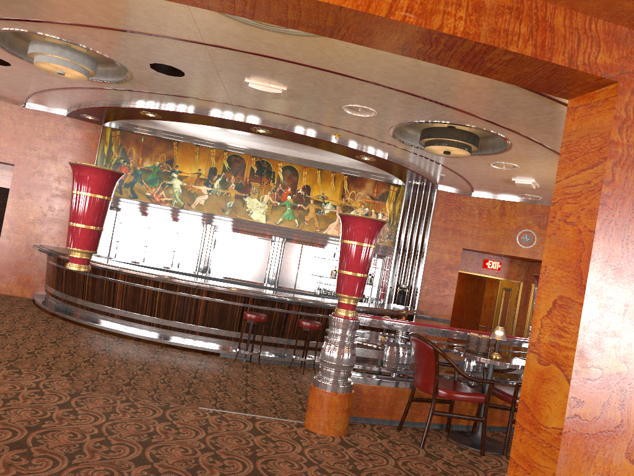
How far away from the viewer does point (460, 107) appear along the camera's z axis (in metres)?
6.12

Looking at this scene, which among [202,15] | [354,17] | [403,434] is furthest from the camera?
[202,15]

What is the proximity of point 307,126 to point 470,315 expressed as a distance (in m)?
8.66

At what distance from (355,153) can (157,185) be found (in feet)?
14.0

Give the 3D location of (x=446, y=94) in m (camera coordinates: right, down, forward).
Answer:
(1.36, -1.59, 5.79)

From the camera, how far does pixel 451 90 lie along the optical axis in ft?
18.5

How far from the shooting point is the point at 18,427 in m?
3.13

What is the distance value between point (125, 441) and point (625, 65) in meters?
3.12

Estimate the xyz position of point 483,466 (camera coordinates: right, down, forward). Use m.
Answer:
(1.19, 1.58, 3.93)

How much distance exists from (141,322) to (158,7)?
16.3ft

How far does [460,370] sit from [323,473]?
137 centimetres

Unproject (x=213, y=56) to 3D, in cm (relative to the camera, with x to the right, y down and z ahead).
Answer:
(-111, -203, 588)

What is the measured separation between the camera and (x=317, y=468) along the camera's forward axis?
3322 millimetres

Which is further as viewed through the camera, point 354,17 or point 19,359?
point 19,359

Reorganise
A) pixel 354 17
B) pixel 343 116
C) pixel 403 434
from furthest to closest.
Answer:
pixel 343 116 → pixel 403 434 → pixel 354 17

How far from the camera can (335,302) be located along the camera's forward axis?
8.72 m

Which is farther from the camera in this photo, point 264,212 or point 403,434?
point 264,212

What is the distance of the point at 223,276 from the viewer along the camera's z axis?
37.3ft

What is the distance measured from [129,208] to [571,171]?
10004 millimetres

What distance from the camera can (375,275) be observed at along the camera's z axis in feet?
38.6

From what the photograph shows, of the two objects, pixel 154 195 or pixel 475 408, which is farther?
pixel 154 195

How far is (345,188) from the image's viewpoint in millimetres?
11492

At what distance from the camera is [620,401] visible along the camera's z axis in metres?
1.99
